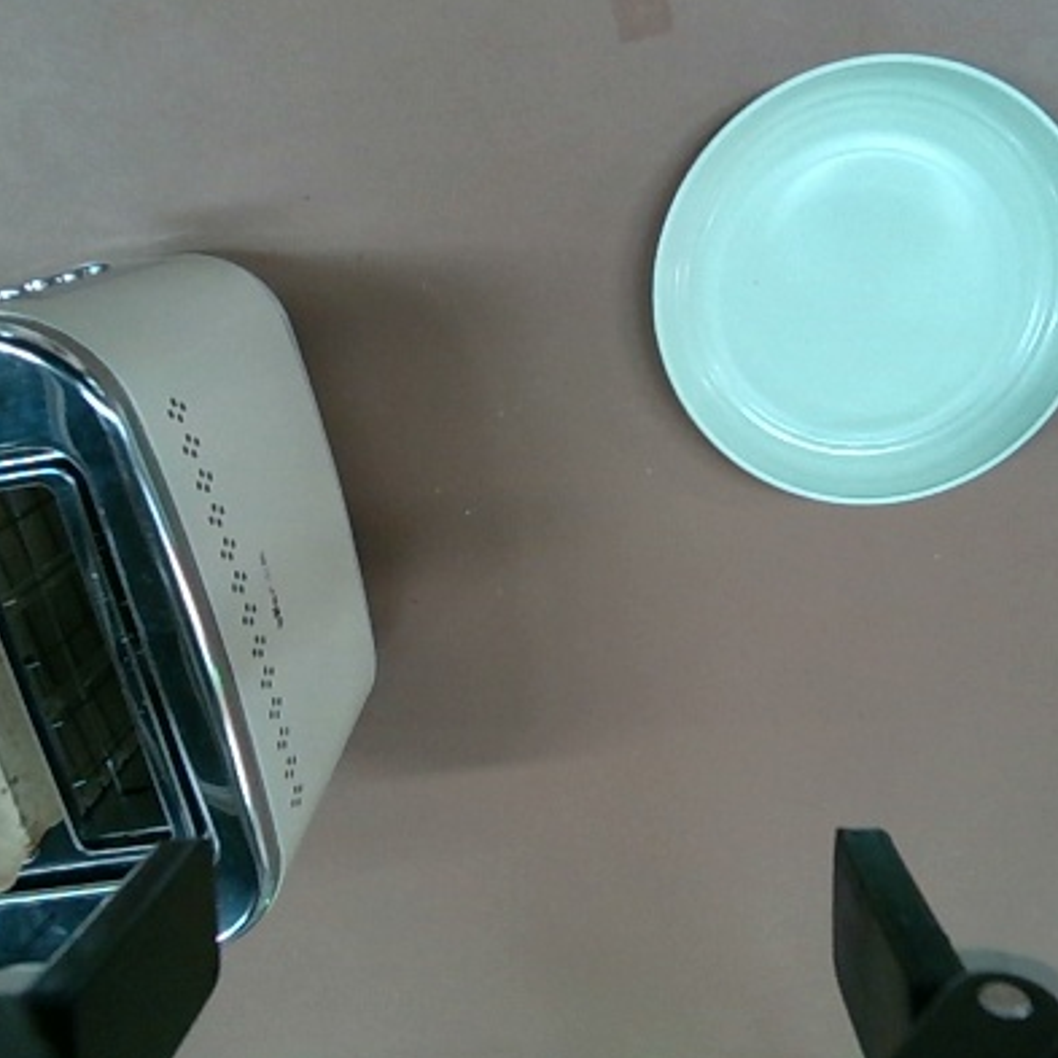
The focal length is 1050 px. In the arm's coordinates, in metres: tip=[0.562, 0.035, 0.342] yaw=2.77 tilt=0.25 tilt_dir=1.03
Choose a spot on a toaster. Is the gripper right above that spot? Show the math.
Toaster: pixel (79, 450)
Going straight down, the gripper lands at: (606, 350)
Gap right in the image ≈ -0.160 m
Gap up in the image ≈ 0.013 m (measured parallel to the ground, though from here the point appears below the landing spot)
Image right, in the arm's axes = (cos(yaw), sin(yaw)) = (cos(2.77), sin(2.77)) = (-0.932, 0.363)
Image up, in the arm's axes = (-sin(yaw), cos(yaw)) = (-0.363, -0.932)
Move = gap right · image right + gap up · image up = -0.160 · (-0.932, 0.363) + 0.013 · (-0.363, -0.932) = (0.144, -0.070) m
Goal = tip + move = (0.562, 0.035) + (0.144, -0.070) = (0.706, -0.035) m
Distance to move = √(0.144² + (-0.070)²) = 0.160 m
Lined up (within 0.02 m)? 0.160 ≥ 0.02, so no
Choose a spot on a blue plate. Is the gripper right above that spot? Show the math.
Blue plate: pixel (878, 262)
Going straight down, the gripper lands at: (606, 350)
Gap right in the image ≈ 0.124 m
Gap up in the image ≈ 0.042 m
Image right, in the arm's axes = (cos(yaw), sin(yaw)) = (cos(2.77), sin(2.77)) = (-0.932, 0.363)
Image up, in the arm's axes = (-sin(yaw), cos(yaw)) = (-0.363, -0.932)
Move = gap right · image right + gap up · image up = 0.124 · (-0.932, 0.363) + 0.042 · (-0.363, -0.932) = (-0.131, 0.006) m
Goal = tip + move = (0.562, 0.035) + (-0.131, 0.006) = (0.431, 0.041) m
Distance to move = √((-0.131)² + 0.006²) = 0.131 m
Lined up (within 0.02 m)? 0.131 ≥ 0.02, so no
